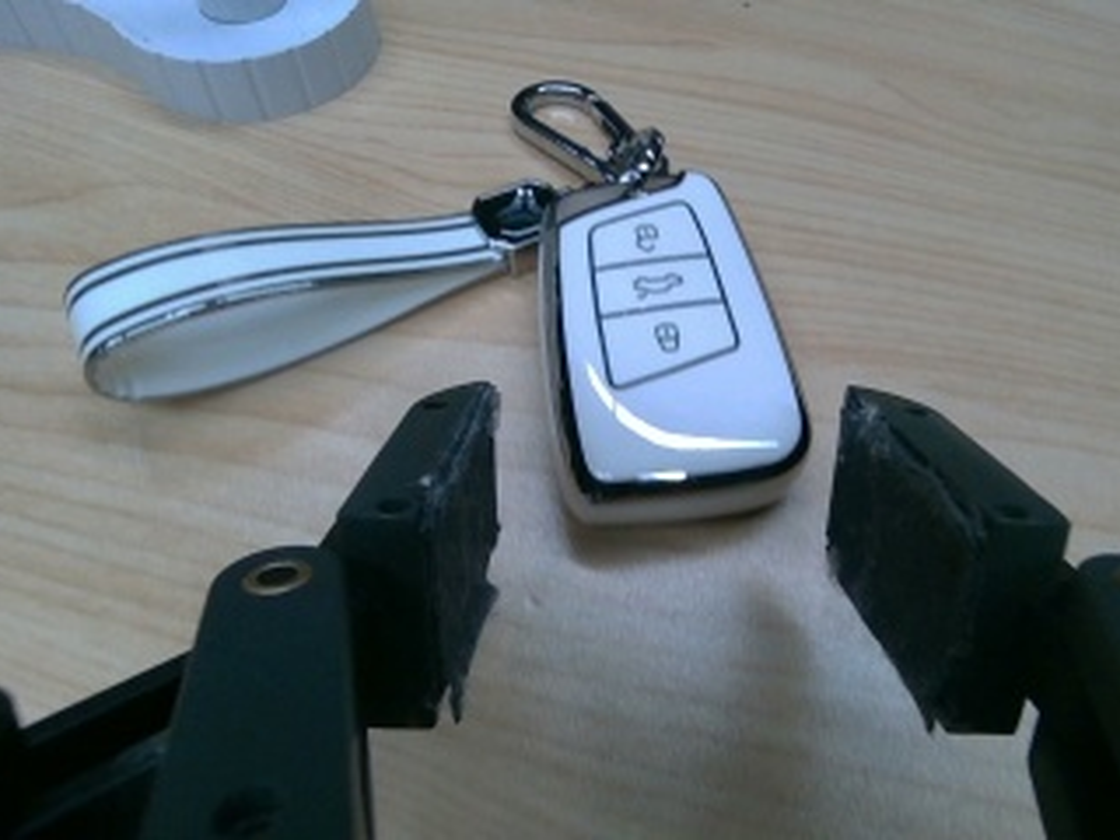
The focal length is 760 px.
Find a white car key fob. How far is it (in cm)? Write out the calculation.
Location: (670, 376)
Edges: (543, 312), (758, 281)
Apparent size = sqrt((758 - 543)^2 + (312 - 281)^2) = 217 px
Actual size ≈ 3.7 cm
Distance from the camera = focal length * actual size / apparent size = 760 * 3.7 / 217 = 13.0 cm
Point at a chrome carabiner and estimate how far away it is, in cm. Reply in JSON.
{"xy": [635, 162], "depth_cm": 16.1}
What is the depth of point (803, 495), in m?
0.131
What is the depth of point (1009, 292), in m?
0.159
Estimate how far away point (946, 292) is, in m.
0.158
